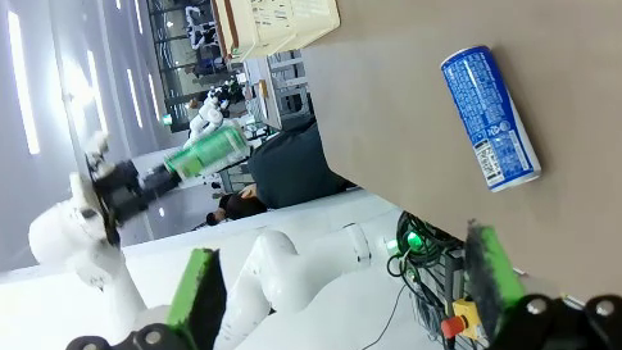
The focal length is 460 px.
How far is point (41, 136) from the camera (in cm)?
286.5
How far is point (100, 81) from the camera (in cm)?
448.5
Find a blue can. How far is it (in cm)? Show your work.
Location: (495, 130)
Opposite edges: (463, 50), (517, 184)
Apparent size = √((517 - 463)² + (184 - 50)²) = 144 px
True size ≈ 13.1 cm
Distance from the camera = focal length × true size / apparent size = 460 × 13.1 / 144 = 41.8 cm
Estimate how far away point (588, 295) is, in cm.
37.1
